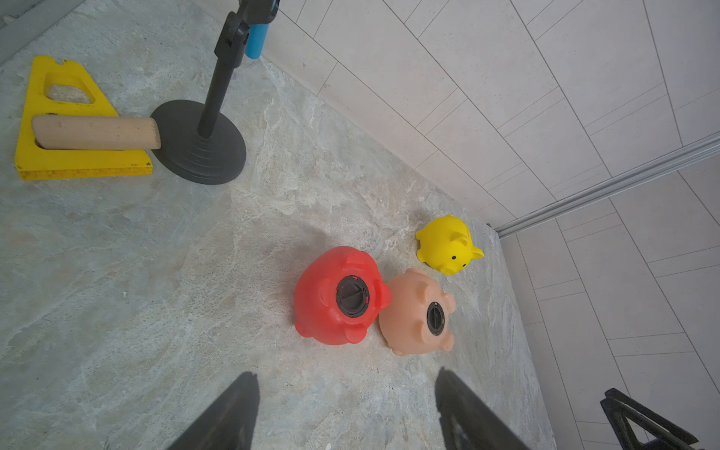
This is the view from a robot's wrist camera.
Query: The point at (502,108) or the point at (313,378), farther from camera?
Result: The point at (502,108).
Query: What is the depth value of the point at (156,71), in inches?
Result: ~13 inches.
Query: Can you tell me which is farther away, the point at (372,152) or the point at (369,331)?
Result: The point at (372,152).
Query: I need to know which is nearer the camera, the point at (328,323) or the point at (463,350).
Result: The point at (328,323).
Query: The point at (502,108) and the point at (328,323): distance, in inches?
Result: ~23 inches.
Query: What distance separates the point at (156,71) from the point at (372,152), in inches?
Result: ~16 inches.
